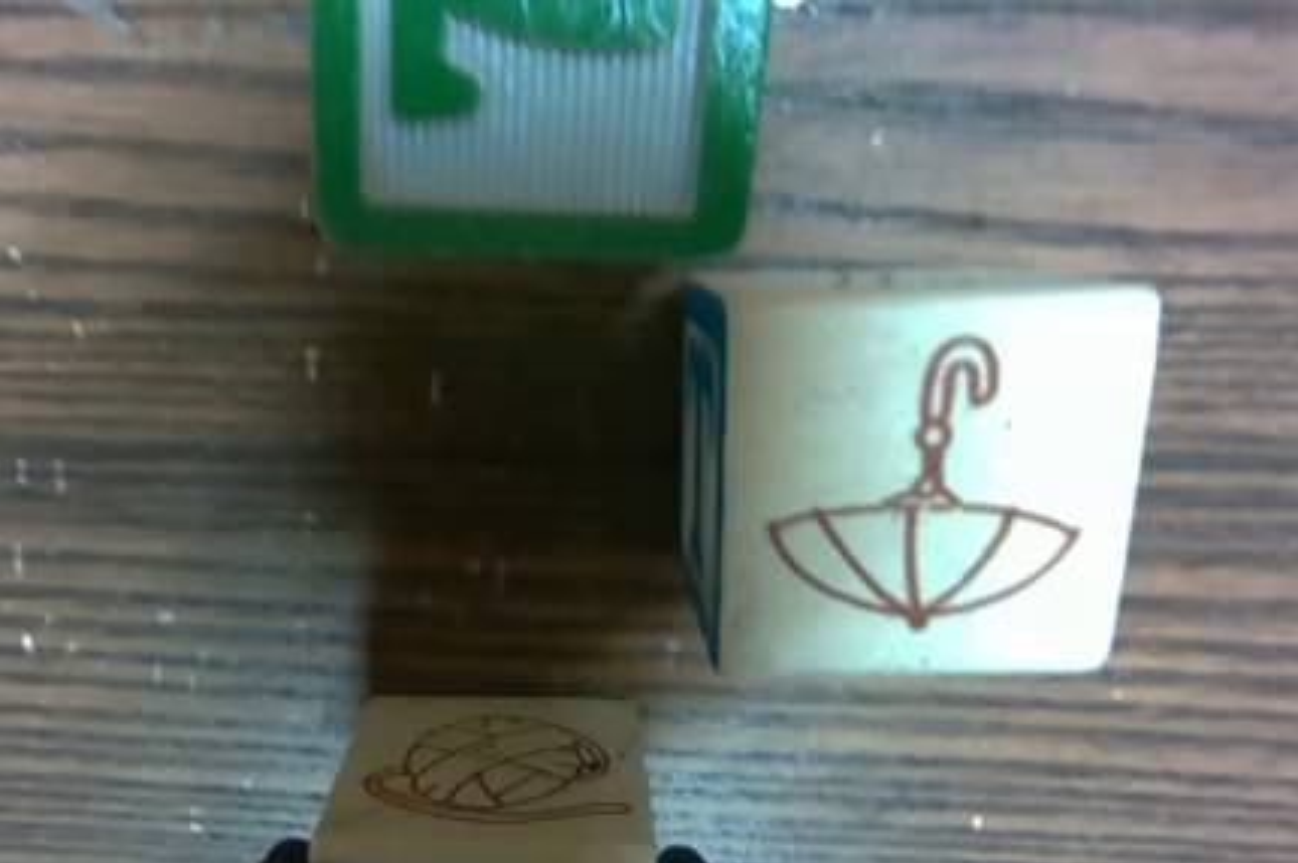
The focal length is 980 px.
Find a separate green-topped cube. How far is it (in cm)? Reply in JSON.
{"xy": [538, 122], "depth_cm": 6.5}
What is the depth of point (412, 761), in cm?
9.8
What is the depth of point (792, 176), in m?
0.09
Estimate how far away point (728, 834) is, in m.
0.12
